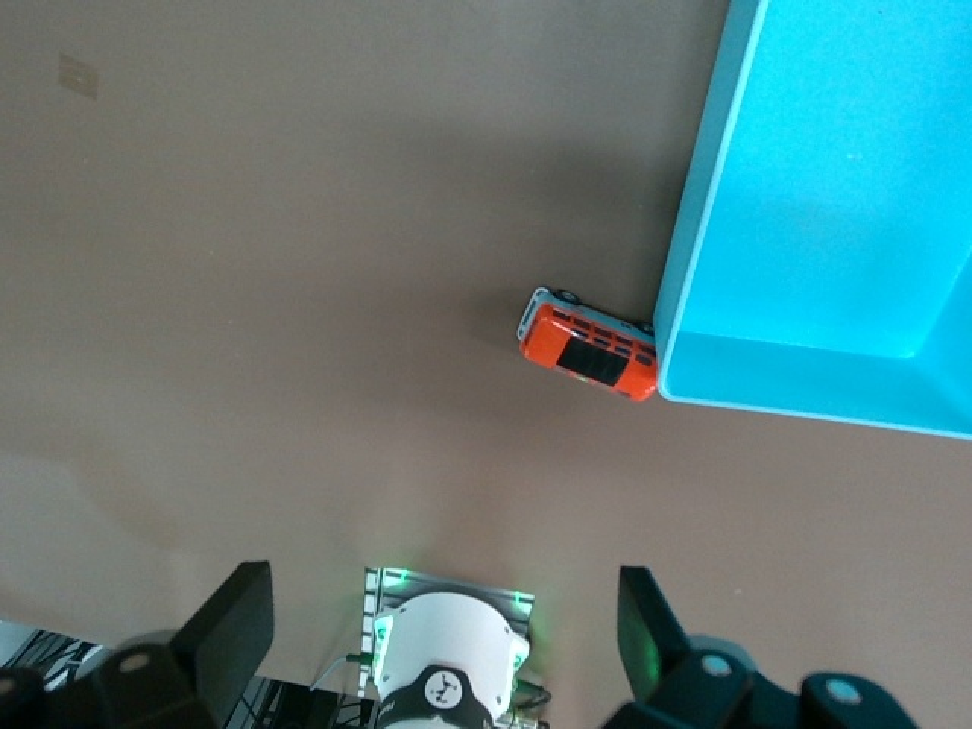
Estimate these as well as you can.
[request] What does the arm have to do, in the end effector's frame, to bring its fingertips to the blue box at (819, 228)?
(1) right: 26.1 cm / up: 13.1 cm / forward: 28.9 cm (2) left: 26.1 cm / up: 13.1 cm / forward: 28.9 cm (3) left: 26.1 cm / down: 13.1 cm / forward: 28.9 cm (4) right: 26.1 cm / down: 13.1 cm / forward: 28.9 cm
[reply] 1
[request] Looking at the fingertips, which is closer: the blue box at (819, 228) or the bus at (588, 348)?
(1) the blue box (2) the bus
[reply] 2
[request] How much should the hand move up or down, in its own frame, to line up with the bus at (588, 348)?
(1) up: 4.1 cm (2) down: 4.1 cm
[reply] 1
